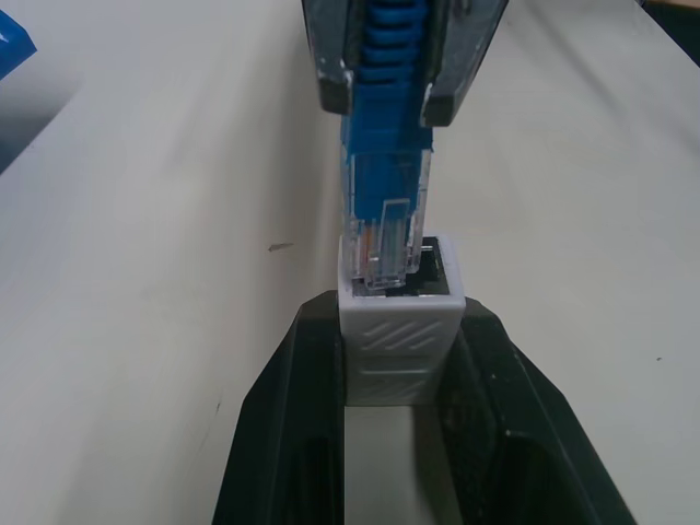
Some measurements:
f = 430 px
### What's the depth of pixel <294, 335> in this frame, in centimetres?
7.0 cm

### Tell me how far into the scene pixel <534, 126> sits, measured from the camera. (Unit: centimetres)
16.2 cm

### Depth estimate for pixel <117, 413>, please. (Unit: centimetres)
9.2 cm

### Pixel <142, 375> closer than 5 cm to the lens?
no

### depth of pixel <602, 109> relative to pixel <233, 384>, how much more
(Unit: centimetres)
7.6 cm

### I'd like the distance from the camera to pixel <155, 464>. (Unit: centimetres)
8.6 cm

